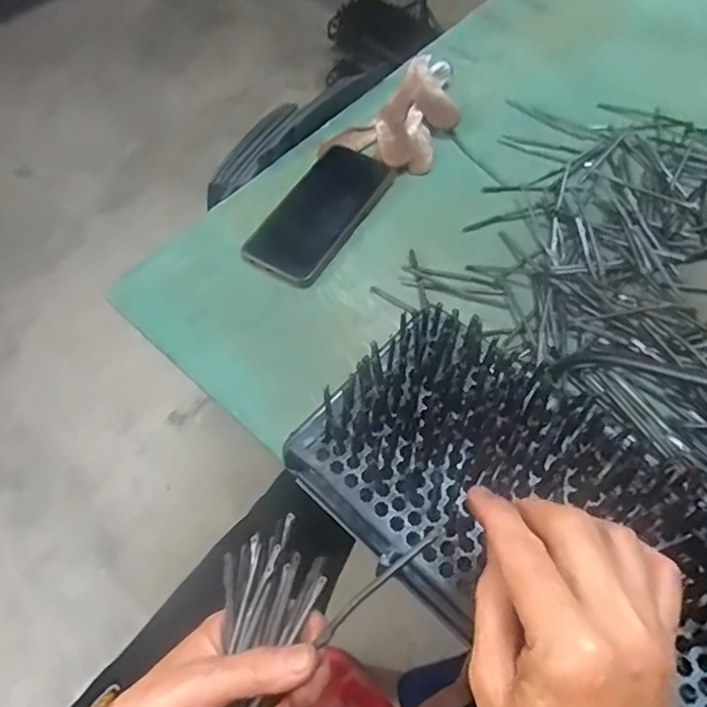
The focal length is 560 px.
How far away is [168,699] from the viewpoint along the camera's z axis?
0.879 feet

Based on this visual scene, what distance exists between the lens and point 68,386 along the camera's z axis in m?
1.182

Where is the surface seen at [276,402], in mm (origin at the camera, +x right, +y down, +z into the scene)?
(-60, 38, 437)

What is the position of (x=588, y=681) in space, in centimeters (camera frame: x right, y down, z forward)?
(7.5, 10.5, 17.8)

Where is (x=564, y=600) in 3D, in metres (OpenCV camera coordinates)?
(0.074, 0.086, 0.195)

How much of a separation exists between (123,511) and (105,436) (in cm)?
16.1

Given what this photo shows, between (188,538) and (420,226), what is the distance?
765mm

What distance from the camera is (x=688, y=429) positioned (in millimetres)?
407

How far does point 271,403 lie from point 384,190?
24.5cm

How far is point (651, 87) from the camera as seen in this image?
61.6cm

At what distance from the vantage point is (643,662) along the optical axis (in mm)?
184

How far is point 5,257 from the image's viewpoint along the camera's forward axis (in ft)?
4.633

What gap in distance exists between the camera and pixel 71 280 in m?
1.430

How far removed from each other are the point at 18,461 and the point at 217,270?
0.866 metres

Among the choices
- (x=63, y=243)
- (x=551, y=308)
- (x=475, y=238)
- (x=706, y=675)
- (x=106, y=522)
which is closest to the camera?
(x=706, y=675)

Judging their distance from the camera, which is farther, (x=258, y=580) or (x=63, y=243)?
(x=63, y=243)

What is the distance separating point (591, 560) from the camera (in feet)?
0.682

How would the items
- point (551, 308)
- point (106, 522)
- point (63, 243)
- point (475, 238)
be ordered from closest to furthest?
point (551, 308)
point (475, 238)
point (106, 522)
point (63, 243)

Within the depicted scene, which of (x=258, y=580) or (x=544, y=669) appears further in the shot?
(x=258, y=580)

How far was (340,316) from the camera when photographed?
47.6 cm

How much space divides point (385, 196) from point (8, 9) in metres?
2.261

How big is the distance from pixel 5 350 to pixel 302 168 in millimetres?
1045

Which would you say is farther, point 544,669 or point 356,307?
point 356,307
